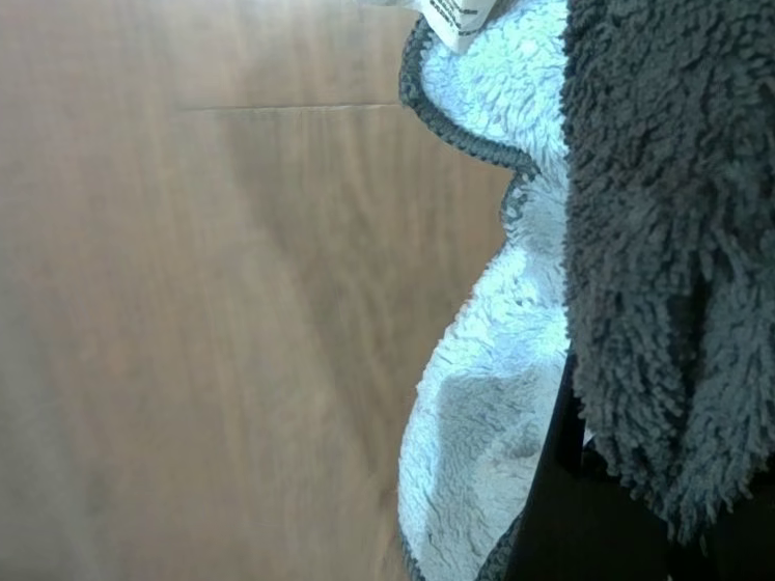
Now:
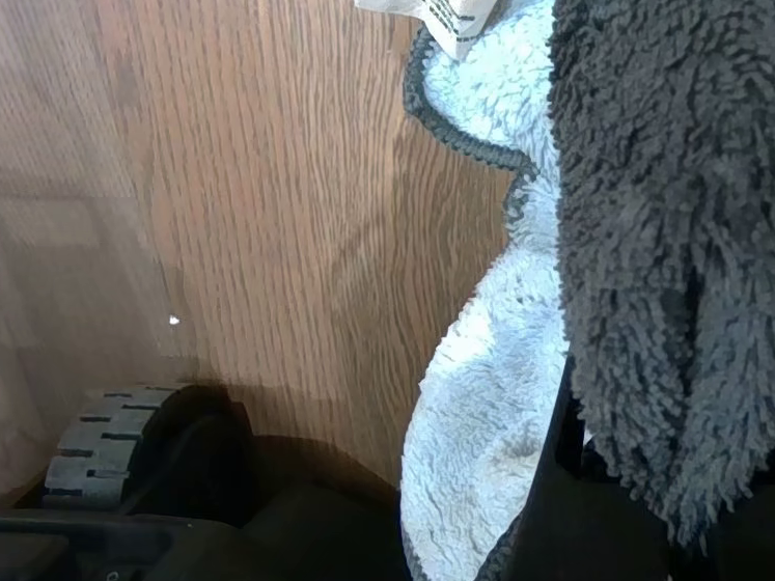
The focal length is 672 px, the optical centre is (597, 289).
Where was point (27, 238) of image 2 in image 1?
out of view
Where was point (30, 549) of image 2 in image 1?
out of view
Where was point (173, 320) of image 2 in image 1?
out of view
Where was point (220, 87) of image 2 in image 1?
[197, 502]
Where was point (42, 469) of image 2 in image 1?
out of view
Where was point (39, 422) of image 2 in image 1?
out of view
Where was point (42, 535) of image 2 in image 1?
out of view
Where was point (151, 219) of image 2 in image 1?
out of view
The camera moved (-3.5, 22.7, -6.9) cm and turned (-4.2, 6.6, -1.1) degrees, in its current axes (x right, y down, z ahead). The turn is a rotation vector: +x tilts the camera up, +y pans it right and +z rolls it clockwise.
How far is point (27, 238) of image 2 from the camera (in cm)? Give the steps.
Match in image 1: out of view, so can't triangulate
Estimated depth ≈ 48.3 cm
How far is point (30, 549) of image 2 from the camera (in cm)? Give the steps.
Match in image 1: out of view, so can't triangulate
Estimated depth ≈ 33.0 cm
